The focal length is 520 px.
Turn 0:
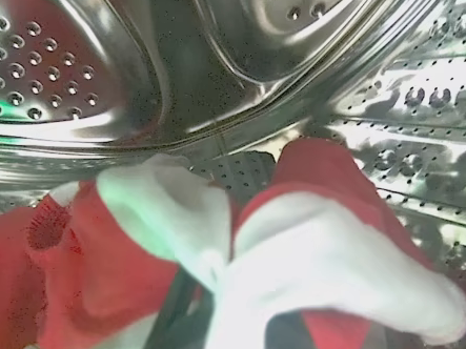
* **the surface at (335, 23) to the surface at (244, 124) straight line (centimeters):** 9.7
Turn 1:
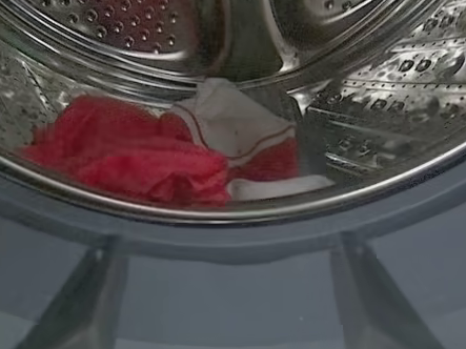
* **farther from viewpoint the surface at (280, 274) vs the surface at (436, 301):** surface at (280, 274)
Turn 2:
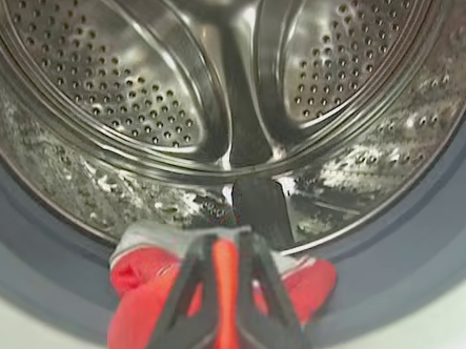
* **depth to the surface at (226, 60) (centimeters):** 62.5
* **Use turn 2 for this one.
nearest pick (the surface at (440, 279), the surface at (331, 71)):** surface at (440, 279)
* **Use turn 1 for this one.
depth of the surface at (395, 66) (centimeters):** 47.2
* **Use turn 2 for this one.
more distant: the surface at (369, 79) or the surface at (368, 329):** surface at (369, 79)
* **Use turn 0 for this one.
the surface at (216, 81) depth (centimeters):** 39.1
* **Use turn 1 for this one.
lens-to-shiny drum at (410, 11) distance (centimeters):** 49.2
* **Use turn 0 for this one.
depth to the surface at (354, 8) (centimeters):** 36.8
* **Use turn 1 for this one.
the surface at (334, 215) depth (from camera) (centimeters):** 23.9
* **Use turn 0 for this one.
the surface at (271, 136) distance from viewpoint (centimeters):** 38.8
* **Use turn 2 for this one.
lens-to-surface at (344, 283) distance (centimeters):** 33.3
